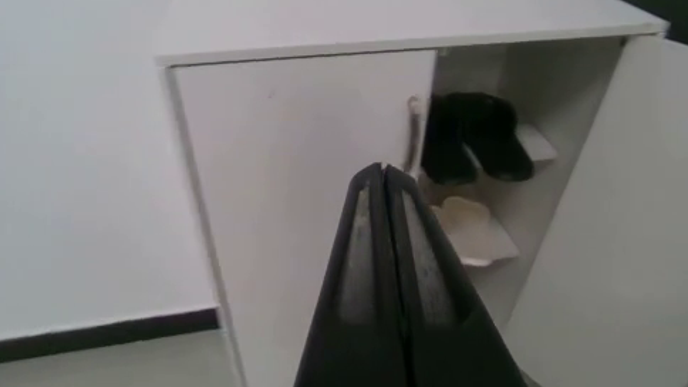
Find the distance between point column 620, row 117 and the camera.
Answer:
48.3 centimetres
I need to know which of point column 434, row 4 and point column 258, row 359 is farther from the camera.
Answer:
point column 258, row 359
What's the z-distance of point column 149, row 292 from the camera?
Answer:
84.2 centimetres
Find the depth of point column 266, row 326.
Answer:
57.6 centimetres
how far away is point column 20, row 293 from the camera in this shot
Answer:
78.0 centimetres
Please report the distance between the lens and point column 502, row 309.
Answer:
78.1 centimetres
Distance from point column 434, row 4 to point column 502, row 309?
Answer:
53.4 centimetres
